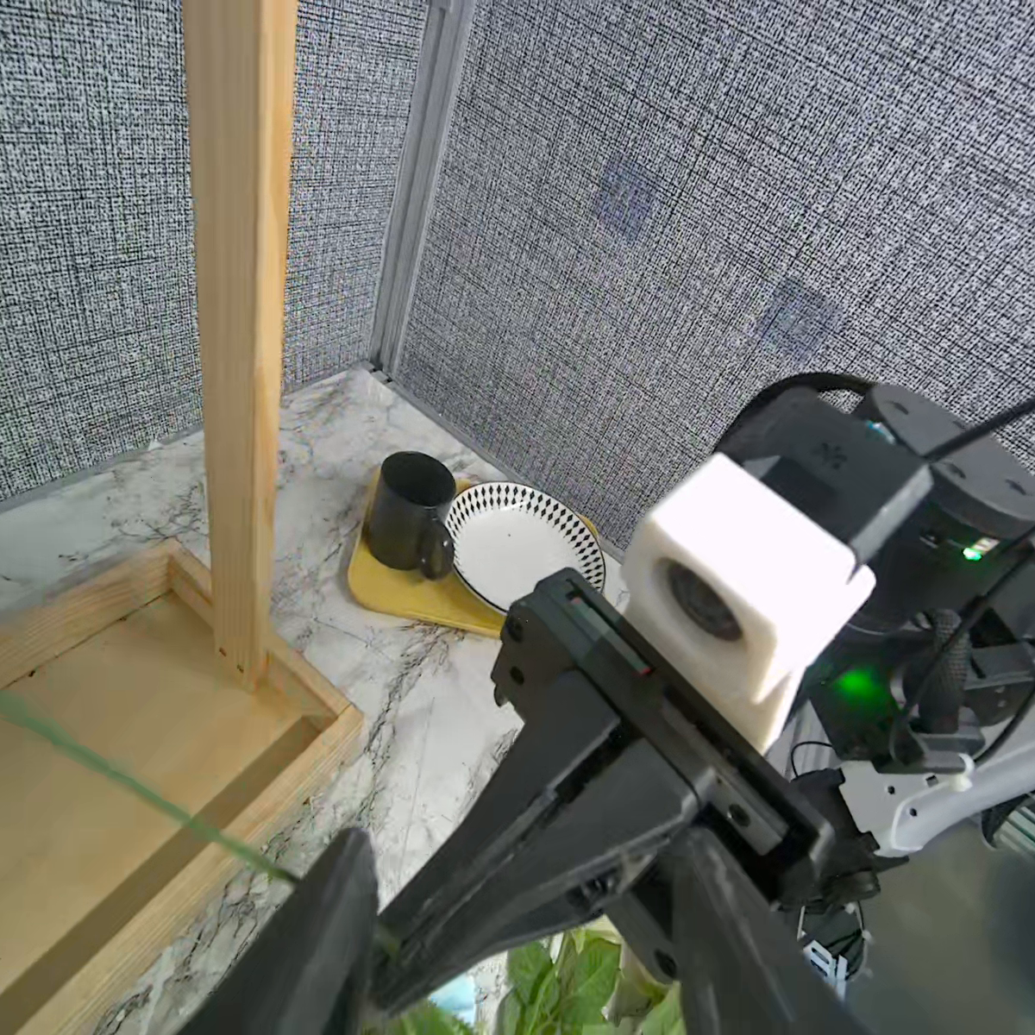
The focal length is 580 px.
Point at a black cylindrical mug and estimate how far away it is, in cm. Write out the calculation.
Position in the image: (410, 541)
Opposite edges: (368, 513), (442, 516)
Size in pixels = sqrt((442 - 368)**2 + (516 - 513)**2) = 74 px
True size ~ 7.8 cm
Distance = focal length * true size / size in pixels = 580 * 7.8 / 74 = 61.1 cm
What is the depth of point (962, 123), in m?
0.489
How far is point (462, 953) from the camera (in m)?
0.132
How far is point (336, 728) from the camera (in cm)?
45.5
